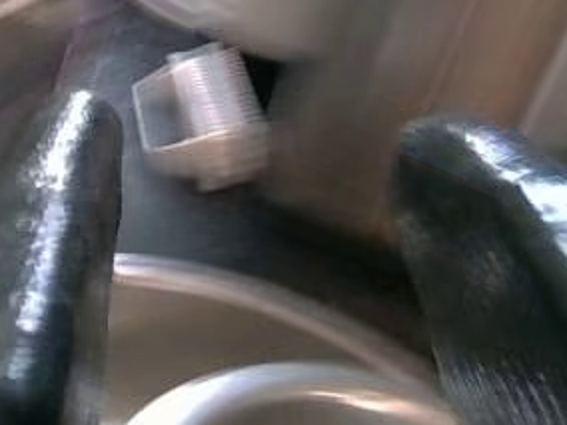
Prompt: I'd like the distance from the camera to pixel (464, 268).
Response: Seen from the camera, pixel (464, 268) lies at a depth of 8.5 centimeters.

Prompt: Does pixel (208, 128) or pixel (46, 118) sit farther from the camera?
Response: Of pixel (208, 128) and pixel (46, 118), the camera is farther from pixel (208, 128).

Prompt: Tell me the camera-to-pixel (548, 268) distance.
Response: Pixel (548, 268) has a depth from the camera of 7.1 centimeters.

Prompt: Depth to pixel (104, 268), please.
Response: The camera sees pixel (104, 268) at a depth of 7.1 centimeters.

